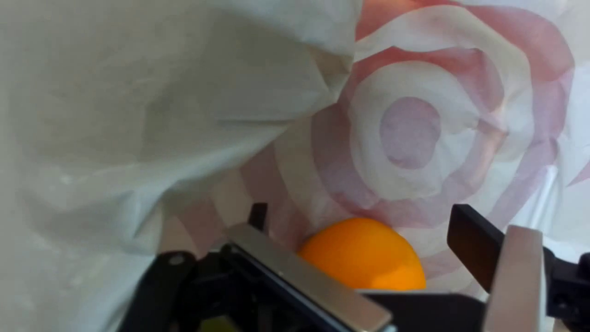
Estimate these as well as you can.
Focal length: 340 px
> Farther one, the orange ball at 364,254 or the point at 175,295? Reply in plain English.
The orange ball at 364,254 is further away.
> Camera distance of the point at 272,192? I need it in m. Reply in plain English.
The depth is 0.201 meters.
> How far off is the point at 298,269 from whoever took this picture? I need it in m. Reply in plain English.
Estimated at 0.091 meters.
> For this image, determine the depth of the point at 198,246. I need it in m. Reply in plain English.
Roughly 0.202 meters from the viewpoint.
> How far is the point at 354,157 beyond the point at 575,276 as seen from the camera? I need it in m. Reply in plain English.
Depth difference is 0.091 meters.
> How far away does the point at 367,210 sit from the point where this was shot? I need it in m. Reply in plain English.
The camera is 0.213 meters from the point at 367,210.
